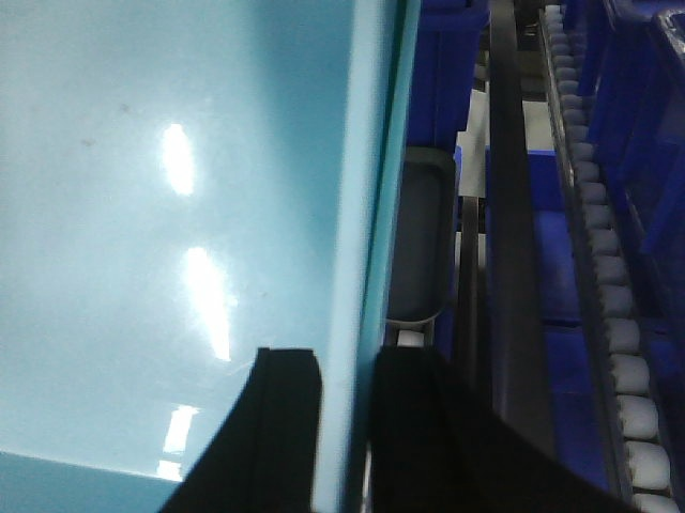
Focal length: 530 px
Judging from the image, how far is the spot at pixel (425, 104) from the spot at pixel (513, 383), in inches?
11.2 inches.

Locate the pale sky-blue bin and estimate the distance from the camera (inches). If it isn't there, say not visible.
(162, 213), 7.7 inches

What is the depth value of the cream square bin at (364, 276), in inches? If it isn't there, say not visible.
not visible

